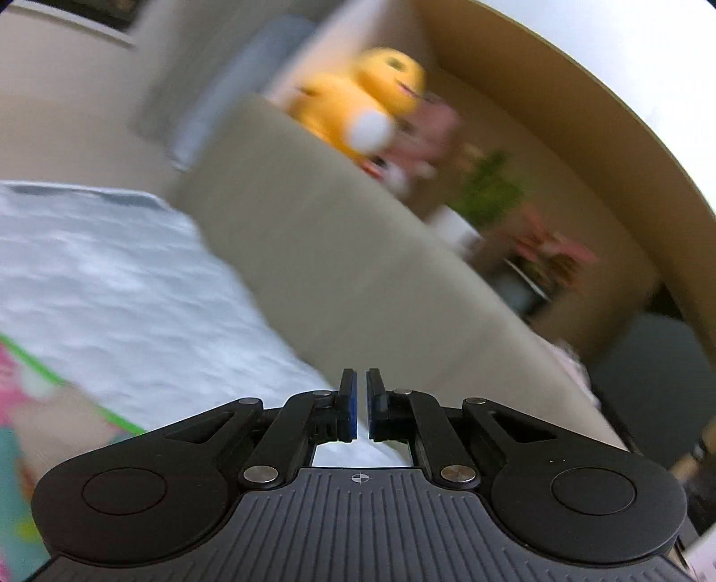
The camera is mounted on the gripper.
Q1. Is the point at (517, 40) nearer the camera than the point at (492, 426) is? Write 1 for yes and 0 for no.
A1. 0

Q2. Find the yellow plush toy and give the pixel.
A2. (358, 103)

Q3. Locate a white quilted cover and estimate the distance from the camera (millimetres).
A3. (112, 278), 383 mm

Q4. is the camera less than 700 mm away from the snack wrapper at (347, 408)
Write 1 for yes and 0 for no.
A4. I can't spot any snack wrapper.

Q5. whats closer to the camera the point at (293, 388) or the potted plant at (488, 193)
A5. the point at (293, 388)

